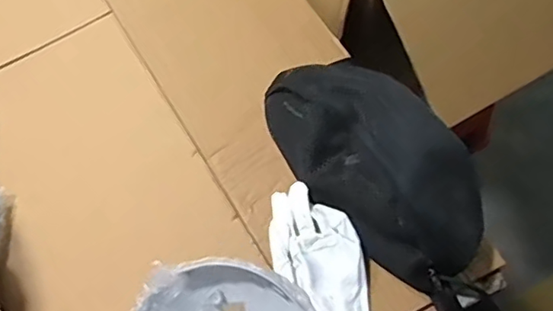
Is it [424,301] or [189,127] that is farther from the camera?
[189,127]

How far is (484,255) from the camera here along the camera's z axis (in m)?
0.533

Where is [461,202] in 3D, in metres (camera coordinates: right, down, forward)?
(0.170, 0.043, 0.520)

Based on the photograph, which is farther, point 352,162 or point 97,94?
point 97,94

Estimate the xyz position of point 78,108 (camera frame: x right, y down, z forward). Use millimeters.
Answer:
(-235, -56, 646)

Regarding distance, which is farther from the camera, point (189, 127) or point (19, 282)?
point (189, 127)

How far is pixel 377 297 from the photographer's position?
0.523m

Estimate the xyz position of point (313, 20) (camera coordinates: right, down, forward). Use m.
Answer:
(0.047, -0.172, 0.710)

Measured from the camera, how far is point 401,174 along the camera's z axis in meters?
0.506

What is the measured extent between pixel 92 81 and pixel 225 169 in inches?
8.10

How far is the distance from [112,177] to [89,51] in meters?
0.185

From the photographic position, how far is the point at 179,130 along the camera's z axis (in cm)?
60.7

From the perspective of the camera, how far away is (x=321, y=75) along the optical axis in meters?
0.605

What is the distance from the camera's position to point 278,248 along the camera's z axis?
0.542 m

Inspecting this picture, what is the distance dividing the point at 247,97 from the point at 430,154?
0.245 m

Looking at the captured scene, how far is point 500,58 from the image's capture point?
2.449 ft

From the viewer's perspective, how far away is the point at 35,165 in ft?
1.972

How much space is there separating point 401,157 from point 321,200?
0.089 meters

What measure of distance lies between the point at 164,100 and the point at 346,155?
0.742ft

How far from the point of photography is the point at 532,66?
741 millimetres

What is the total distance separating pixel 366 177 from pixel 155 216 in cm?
21.9

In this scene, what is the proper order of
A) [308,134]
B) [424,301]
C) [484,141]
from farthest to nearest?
1. [484,141]
2. [308,134]
3. [424,301]

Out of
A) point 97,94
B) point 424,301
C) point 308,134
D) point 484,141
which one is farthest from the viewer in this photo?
point 484,141
